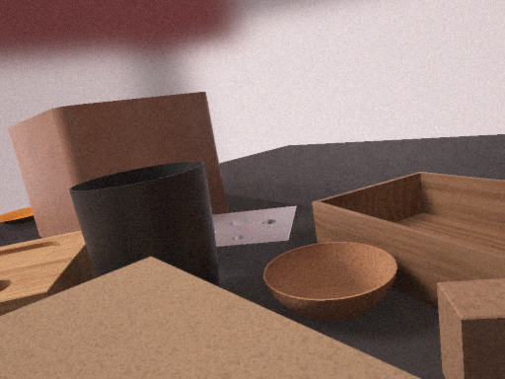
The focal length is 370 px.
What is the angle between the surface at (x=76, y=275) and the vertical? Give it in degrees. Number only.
0
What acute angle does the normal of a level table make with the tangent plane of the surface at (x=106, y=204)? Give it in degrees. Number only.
0
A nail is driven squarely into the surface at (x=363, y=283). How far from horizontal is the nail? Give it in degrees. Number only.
49
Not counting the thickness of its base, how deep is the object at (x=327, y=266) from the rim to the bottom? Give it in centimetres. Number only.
2.9
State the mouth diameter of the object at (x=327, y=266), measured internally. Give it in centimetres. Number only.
9.2
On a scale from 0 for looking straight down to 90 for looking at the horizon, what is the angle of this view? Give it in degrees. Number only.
78
